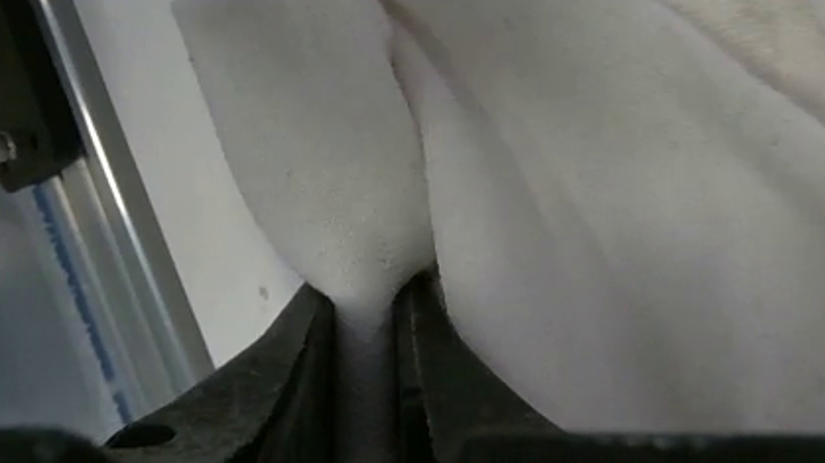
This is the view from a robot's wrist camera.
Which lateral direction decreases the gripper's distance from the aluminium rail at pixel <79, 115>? Left
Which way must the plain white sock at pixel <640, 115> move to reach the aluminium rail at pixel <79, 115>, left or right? Left
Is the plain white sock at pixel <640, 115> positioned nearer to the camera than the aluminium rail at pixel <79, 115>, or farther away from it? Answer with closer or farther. Closer
